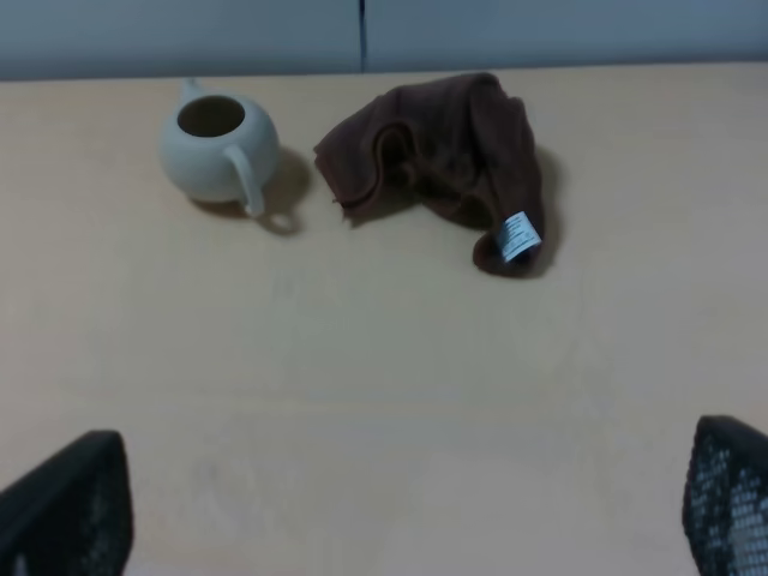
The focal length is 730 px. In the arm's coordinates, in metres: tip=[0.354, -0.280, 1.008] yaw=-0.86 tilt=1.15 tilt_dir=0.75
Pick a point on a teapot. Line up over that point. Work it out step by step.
Teapot: pixel (217, 150)
Where the gripper would land: below the picture
Error right in the picture ≈ -0.123 m
Error up in the picture ≈ 0.360 m
Picture right, in the arm's axes = (cos(yaw), sin(yaw)) = (cos(-0.86), sin(-0.86)) = (0.652, -0.758)
Picture up, in the arm's axes = (-sin(yaw), cos(yaw)) = (0.758, 0.652)
Move = error right × picture right + error up × picture up = -0.123 × (0.652, -0.758) + 0.360 × (0.758, 0.652) = (0.193, 0.328) m
New position = tip + move = (0.354, -0.280) + (0.193, 0.328) = (0.547, 0.048) m
Length of the move = √(0.193² + 0.328²) = 0.381 m
Lined up before moving (within 0.02 m)? 0.381 ≥ 0.02, so no
